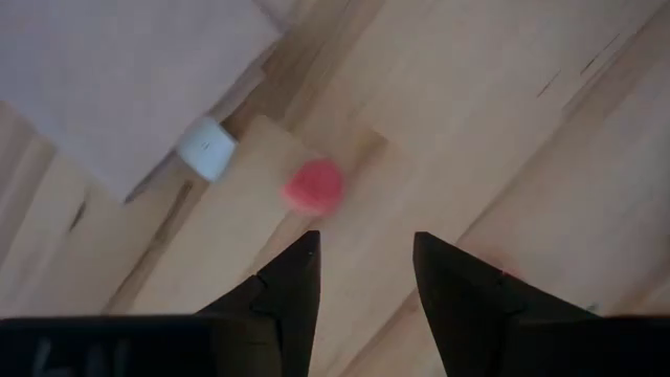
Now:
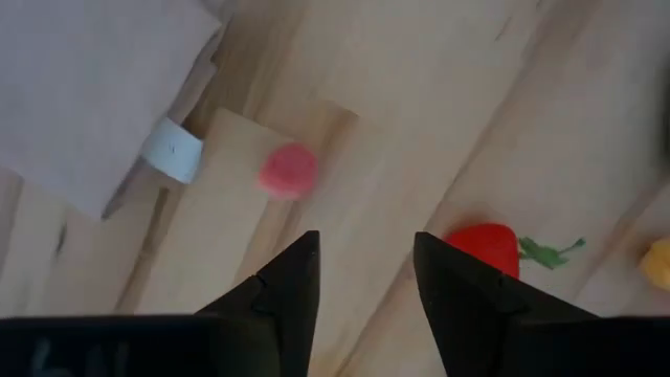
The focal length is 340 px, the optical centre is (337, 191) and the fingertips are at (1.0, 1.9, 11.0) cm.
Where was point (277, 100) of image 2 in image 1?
[317, 115]
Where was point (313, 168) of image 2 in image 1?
[340, 187]
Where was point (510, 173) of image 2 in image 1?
[534, 221]
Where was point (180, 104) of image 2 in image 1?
[224, 104]
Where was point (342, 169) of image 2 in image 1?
[367, 192]
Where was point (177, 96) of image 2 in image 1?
[223, 97]
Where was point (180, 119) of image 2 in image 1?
[220, 119]
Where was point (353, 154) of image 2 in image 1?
[380, 180]
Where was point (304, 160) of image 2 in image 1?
[332, 178]
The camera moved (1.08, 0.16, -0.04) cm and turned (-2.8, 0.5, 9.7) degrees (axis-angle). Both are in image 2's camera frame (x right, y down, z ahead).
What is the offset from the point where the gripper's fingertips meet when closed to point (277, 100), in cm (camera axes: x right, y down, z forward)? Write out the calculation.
Match in image 1: (317, 115)
Lens distortion: small
Corrected for the turn = (317, 115) rotated by (2.8, -0.5, -9.7) degrees = (300, 102)
Shift in x = 300 - 277 = 23 px
Pixels from centre = 300 - 337 = -37 px
Depth = (focal length · move right - pixels from centre · move ahead) / shift = (340 · 1.08 - (-37) · (-0.04)) / 23 = (367.2 - 1.48) / 23 = 365.72 / 23 = 15.9 cm
Right of the camera = (x - centre x) · depth / focal length = (277 - 337) · 15.9 / 340 = -2.8 cm
Down from the camera = (y - centre y) · depth / focal length = (100 - 191) · 15.9 / 340 = -4.3 cm
From the fingertips = (right, down, depth) - fingertips = (-2.8, -4.3, 15.9) - (1.0, 1.9, 11.0) = (-3.8, -6.2, 4.9) cm
Is that point where the fingertips would close? no
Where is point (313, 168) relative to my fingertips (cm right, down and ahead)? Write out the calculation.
Match in image 1: (340, 187)
Lens distortion: small
Corrected for the turn = (340, 187) rotated by (2.8, -0.5, -9.7) degrees = (335, 170)
Shift in x = 335 - 313 = 22 px
Pixels from centre = 335 - 337 = -2 px
Depth = (focal length · move right - pixels from centre · move ahead) / shift = (340 · 1.08 - (-2) · (-0.04)) / 22 = (367.2 - 0.08) / 22 = 367.12 / 22 = 16.7 cm
Right of the camera = (x - centre x) · depth / focal length = (313 - 337) · 16.7 / 340 = -1.2 cm
Down from the camera = (y - centre y) · depth / focal length = (168 - 191) · 16.7 / 340 = -1.1 cm
From the fingertips = (right, down, depth) - fingertips = (-1.2, -1.1, 16.7) - (1.0, 1.9, 11.0) = (-2.2, -3.0, 5.7) cm
Is that point where the fingertips would close? no
